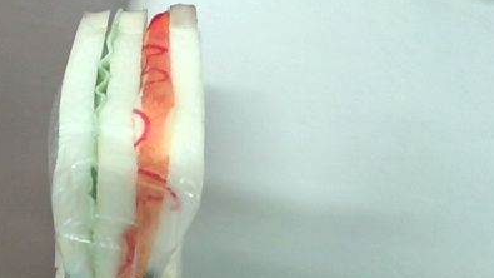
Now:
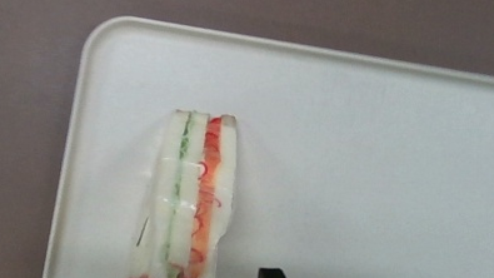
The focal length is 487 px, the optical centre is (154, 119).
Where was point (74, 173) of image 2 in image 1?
hidden
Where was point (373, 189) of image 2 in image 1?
[463, 134]
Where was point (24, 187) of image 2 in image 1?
hidden
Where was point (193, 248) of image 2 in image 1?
moved
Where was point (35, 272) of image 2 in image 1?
hidden
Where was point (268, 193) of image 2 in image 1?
[343, 134]
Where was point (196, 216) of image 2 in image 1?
moved
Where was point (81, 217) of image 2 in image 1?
hidden
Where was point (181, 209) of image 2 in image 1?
moved
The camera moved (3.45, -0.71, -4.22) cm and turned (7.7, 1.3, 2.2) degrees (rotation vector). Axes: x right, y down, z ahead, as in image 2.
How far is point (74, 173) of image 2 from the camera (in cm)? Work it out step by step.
Match in image 1: hidden, so can't triangulate
Depth ≈ 36.9 cm
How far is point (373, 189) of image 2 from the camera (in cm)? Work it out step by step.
Match in image 1: (463, 134)
Lens distortion: small
Corrected for the turn = (463, 134) rotated by (-7.7, -1.3, -2.2) degrees = (453, 188)
Shift in x = 453 - 373 = 80 px
Pixels from centre = 453 - 154 = 299 px
Depth = (focal length · move right - pixels from centre · move ahead) / shift = (487 · 3.45 - 299 · (-4.22)) / 80 = (1680.15 - (-1261.78)) / 80 = 2941.93 / 80 = 36.8 cm
